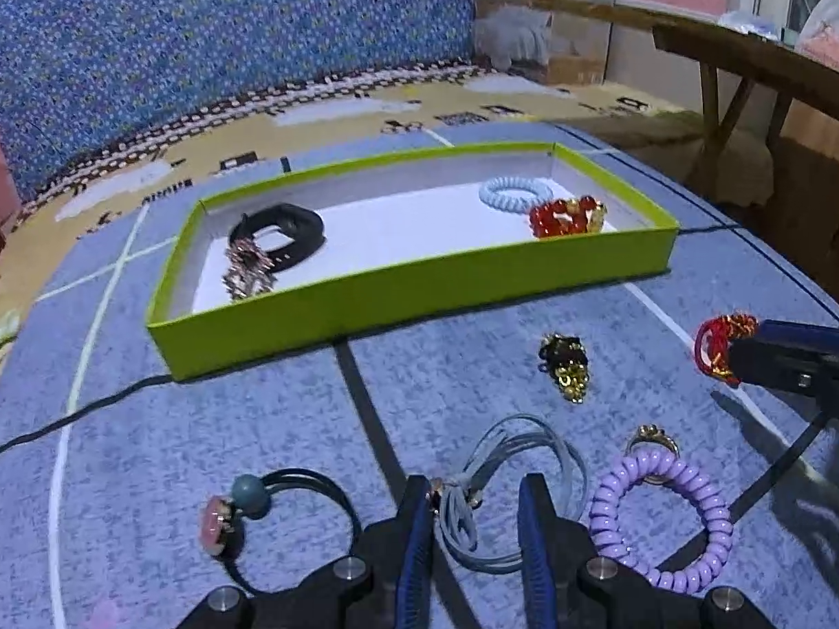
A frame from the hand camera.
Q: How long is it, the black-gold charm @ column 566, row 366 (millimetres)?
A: Approximately 31 mm.
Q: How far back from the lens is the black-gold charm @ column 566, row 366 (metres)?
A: About 0.171 m from the camera.
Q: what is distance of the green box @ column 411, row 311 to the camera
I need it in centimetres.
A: I'd say 18.7 cm.
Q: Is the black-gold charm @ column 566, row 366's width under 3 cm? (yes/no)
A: Yes
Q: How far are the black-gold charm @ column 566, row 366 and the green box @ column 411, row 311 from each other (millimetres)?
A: It's about 72 mm.
